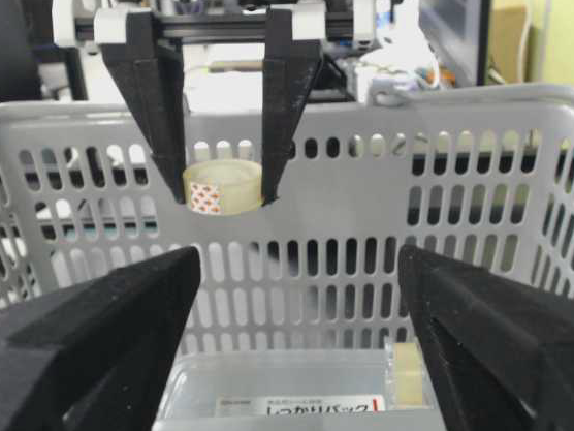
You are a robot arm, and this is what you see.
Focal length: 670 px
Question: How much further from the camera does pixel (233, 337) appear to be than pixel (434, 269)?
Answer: 0.291 m

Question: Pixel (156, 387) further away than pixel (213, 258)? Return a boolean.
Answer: false

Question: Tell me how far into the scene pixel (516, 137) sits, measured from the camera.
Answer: 0.374 m

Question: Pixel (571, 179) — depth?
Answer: 0.347 m

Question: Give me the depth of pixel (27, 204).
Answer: 0.383 m

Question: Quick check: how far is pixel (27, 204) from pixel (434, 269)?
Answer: 0.310 m

